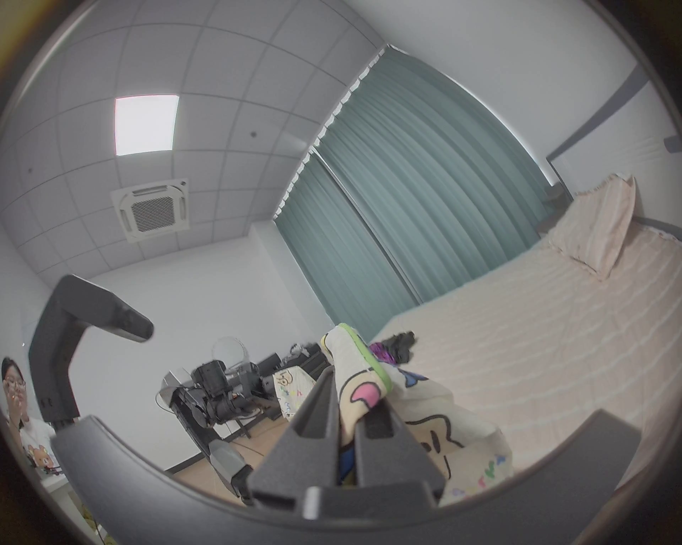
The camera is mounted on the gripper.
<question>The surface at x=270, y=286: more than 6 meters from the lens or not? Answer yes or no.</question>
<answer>no</answer>
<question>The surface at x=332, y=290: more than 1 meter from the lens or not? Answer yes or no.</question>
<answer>yes</answer>
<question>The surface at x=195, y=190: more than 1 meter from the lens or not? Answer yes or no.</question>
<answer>yes</answer>
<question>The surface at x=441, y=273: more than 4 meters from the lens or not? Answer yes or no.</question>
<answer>no</answer>
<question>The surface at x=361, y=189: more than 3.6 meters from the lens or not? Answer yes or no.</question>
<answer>no</answer>
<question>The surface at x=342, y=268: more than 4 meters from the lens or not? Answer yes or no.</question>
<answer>no</answer>
